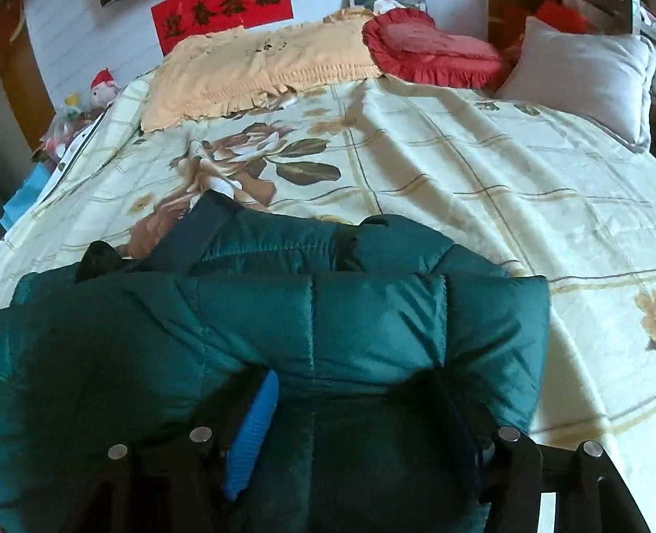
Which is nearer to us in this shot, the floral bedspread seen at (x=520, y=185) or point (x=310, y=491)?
point (x=310, y=491)
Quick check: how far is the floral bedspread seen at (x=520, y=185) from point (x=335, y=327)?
22.5cm
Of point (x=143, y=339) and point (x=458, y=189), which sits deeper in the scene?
point (x=458, y=189)
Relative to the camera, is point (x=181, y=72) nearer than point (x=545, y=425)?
no
